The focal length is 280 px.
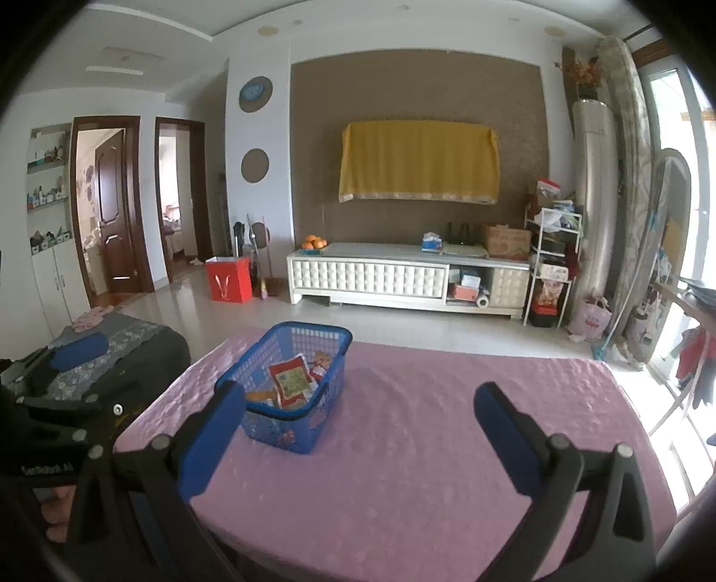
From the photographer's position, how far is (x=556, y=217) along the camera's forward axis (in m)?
1.35

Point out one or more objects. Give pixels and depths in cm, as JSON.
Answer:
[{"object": "basket", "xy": [287, 403], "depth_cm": 46.0}]

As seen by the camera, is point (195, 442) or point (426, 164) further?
point (426, 164)

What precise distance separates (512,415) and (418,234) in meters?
2.03

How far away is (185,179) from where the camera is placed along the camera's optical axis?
10.024 ft

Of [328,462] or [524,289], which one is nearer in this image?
[328,462]

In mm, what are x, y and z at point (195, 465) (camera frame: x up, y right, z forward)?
(-51, -52, 64)

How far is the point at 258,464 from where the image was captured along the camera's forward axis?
0.38m

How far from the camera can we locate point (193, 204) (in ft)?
10.25

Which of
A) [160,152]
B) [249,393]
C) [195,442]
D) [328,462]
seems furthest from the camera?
[160,152]

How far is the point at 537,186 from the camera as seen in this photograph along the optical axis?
152.2cm

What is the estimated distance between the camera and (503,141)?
155.5 cm

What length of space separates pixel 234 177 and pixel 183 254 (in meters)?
2.44

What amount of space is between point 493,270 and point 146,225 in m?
3.33

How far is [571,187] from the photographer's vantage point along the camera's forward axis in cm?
148.2

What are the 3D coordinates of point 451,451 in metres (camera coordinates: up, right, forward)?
(-0.254, 0.159, 0.405)

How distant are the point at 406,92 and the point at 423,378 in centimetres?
202.9

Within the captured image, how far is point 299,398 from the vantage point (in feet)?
1.54
